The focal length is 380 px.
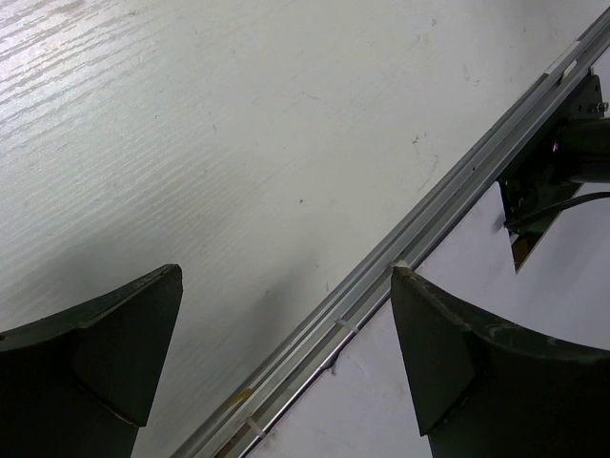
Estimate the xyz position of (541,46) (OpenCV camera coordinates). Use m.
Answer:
(0.233, -0.178, 0.353)

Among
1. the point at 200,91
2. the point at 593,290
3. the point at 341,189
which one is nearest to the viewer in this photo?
the point at 200,91

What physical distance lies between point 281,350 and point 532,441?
19.4 cm

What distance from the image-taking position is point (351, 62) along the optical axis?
0.238 meters

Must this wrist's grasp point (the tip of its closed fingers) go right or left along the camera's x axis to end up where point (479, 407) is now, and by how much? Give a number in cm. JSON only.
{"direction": "right", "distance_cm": 4.2}

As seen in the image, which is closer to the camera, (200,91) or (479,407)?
(479,407)

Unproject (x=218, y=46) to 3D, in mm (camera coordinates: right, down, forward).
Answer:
(-41, -96, 193)

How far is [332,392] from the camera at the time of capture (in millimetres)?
270

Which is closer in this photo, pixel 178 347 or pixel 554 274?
pixel 178 347

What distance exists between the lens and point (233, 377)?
0.229m

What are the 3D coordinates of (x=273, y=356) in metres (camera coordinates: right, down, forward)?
(-0.016, 0.080, 0.243)

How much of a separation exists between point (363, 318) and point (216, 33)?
209 millimetres

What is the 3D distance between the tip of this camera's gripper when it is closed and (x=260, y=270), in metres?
0.080

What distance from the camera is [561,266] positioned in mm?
457

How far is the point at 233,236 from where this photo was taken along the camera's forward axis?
21.4 cm

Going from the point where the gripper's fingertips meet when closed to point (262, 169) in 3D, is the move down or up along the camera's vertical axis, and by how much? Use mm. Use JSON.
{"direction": "up", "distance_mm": 53}

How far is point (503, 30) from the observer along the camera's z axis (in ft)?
1.044

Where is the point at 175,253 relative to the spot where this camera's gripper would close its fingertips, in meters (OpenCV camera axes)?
(-0.059, -0.006, 0.048)

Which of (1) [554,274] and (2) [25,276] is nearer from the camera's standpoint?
(2) [25,276]

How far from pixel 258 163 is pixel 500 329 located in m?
0.161

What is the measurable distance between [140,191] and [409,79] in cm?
20.0

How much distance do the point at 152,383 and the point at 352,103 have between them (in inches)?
7.85

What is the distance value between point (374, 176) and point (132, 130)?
0.158 m

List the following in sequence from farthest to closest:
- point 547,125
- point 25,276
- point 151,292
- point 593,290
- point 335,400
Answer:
point 593,290
point 547,125
point 335,400
point 25,276
point 151,292

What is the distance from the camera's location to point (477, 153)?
0.326 meters

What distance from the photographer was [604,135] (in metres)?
0.338

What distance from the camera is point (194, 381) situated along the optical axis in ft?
0.706
